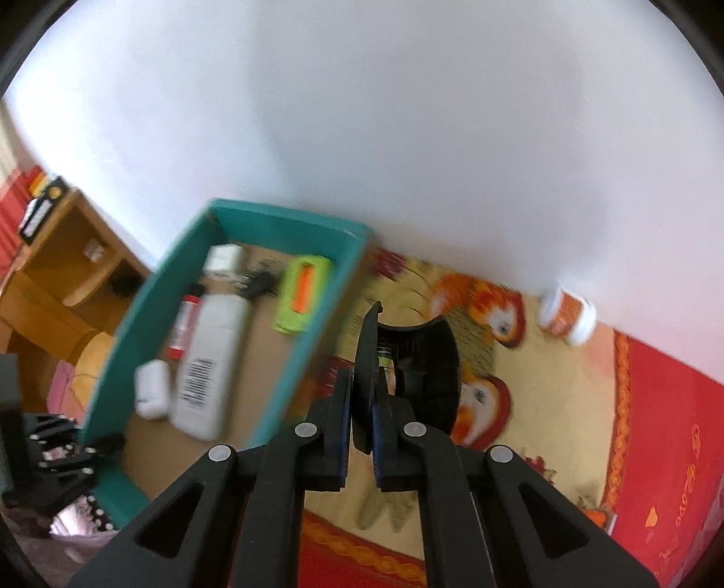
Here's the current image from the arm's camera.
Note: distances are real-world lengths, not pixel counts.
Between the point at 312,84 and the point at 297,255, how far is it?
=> 16.2 centimetres
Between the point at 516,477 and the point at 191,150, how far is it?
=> 37.0 centimetres
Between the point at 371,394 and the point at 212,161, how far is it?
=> 29.4 centimetres
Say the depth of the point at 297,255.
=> 26.6 centimetres
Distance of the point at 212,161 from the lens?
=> 24.6 centimetres
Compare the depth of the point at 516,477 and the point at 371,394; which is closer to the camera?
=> the point at 516,477
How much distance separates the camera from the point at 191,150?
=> 23.8 centimetres
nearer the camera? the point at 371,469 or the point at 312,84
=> the point at 312,84
